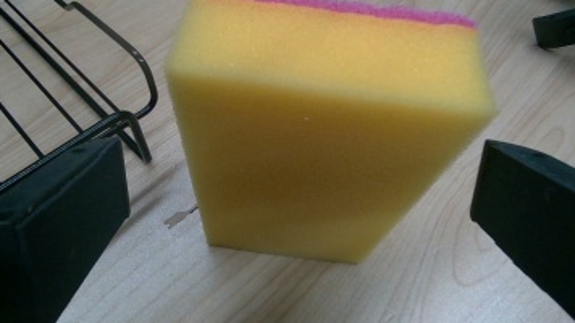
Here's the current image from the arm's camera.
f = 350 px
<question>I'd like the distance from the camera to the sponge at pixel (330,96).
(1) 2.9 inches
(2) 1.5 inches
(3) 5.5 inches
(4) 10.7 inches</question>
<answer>1</answer>
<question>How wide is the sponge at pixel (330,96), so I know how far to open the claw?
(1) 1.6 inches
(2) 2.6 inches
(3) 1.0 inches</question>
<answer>2</answer>
